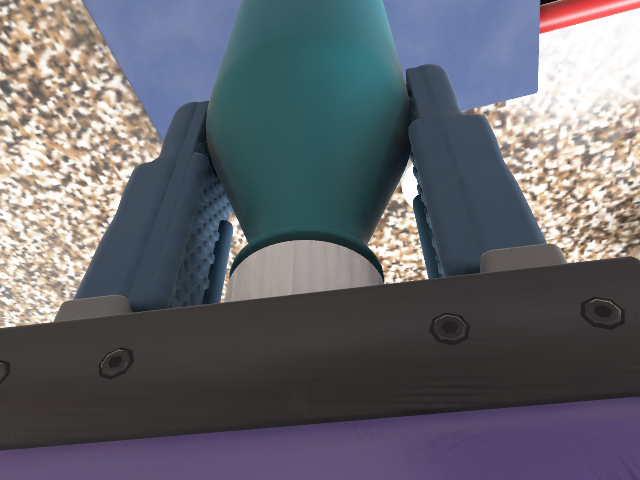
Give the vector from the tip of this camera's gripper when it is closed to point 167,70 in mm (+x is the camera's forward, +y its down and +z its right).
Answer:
(189, -80, -100)

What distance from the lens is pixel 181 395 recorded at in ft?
0.202

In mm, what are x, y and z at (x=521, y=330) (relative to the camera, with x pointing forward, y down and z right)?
(60, 11, 24)

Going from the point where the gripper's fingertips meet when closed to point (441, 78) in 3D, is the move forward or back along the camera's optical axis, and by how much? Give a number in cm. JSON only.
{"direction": "back", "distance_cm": 2.1}

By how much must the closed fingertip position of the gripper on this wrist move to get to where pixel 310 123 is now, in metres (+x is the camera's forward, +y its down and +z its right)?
(-0.043, 0.009, 0.000)

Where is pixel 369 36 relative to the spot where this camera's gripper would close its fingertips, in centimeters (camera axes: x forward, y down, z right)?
(-2.1, -1.9, 1.4)

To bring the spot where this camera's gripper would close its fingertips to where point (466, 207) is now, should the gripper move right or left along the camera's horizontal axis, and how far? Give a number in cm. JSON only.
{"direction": "right", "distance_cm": 2.8}

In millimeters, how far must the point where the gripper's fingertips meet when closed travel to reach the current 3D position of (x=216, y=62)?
214

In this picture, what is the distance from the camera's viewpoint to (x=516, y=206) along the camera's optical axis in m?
0.090

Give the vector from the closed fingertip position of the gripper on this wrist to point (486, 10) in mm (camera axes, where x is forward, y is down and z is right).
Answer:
(164, -109, 105)

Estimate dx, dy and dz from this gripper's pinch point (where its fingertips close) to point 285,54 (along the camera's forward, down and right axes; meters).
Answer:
(-0.035, -0.009, -0.006)

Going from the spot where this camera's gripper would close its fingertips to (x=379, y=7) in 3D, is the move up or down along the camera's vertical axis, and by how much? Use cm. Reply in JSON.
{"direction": "up", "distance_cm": 4.0}

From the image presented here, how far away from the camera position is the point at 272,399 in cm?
5.9

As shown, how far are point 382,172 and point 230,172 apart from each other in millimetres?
34

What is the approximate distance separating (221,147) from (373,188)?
0.124ft

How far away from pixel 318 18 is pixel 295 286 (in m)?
0.078

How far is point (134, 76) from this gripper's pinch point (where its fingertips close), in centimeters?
24.0

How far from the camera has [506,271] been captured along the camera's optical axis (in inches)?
2.64

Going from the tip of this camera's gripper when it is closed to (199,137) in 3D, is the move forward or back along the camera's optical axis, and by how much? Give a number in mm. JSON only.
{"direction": "back", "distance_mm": 20}

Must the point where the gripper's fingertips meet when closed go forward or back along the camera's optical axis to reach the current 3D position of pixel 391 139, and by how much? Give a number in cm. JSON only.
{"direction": "back", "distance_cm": 3.2}
